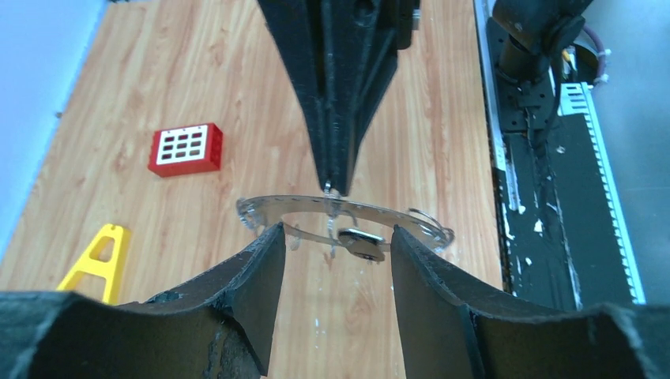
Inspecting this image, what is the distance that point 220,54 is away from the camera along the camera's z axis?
0.590m

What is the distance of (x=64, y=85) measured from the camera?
0.629 meters

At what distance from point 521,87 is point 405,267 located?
1.450 feet

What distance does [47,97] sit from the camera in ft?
1.964

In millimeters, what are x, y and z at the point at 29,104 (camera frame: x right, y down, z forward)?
(-526, -149, 571)

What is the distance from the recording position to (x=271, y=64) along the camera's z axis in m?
0.561

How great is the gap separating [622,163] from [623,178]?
1.9 centimetres

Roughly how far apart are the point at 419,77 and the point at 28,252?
0.639 m

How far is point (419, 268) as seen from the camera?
0.320ft

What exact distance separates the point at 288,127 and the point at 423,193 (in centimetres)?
22.0

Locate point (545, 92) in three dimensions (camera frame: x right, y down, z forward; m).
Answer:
(0.272, -0.133, 0.451)

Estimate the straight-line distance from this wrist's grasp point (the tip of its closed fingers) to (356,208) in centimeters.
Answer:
2.9

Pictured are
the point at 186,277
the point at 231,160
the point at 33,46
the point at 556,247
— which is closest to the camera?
the point at 556,247

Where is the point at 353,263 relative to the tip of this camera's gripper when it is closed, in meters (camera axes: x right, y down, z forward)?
(0.017, 0.069, 0.271)

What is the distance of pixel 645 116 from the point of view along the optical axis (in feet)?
1.398

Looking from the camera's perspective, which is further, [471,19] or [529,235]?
[471,19]

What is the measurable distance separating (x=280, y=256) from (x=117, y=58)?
0.694 metres

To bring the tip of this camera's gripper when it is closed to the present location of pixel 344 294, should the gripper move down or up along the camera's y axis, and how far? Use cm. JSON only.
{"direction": "down", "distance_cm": 10.4}

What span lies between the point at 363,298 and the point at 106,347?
386 mm

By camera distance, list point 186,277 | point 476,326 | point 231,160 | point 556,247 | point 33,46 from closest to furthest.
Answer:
point 476,326 → point 556,247 → point 186,277 → point 231,160 → point 33,46

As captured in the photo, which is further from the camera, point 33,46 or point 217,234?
point 33,46

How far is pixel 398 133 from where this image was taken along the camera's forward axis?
1.562 ft

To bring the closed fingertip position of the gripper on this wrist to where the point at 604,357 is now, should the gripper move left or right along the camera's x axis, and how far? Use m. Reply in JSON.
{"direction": "right", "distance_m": 0.029}

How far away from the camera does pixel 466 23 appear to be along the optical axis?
20.75 inches

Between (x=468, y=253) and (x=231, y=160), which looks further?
(x=231, y=160)

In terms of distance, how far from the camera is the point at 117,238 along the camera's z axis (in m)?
0.472

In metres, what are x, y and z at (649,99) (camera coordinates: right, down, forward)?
(0.396, -0.120, 0.434)
